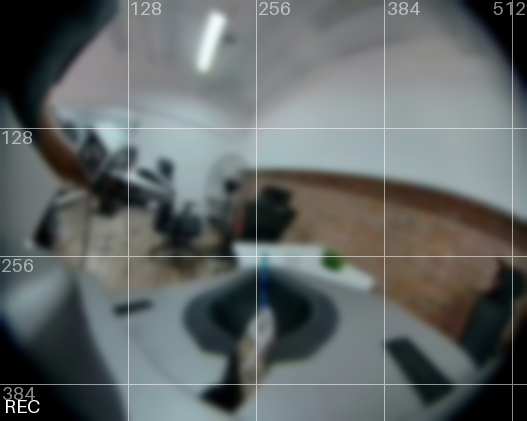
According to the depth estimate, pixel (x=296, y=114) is 1.43 meters from the camera.
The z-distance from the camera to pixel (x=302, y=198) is 1.37 meters.
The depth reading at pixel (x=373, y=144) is 0.68 meters.
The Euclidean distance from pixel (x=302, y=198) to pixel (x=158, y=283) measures 1.75 meters.
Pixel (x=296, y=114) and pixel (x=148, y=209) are 3.30 meters apart.
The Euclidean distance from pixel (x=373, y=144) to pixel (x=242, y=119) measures 2.99 meters.
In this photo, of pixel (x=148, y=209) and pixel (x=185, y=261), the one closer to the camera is pixel (x=185, y=261).
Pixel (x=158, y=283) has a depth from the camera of 0.89 meters.
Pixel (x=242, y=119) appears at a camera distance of 2.69 meters.
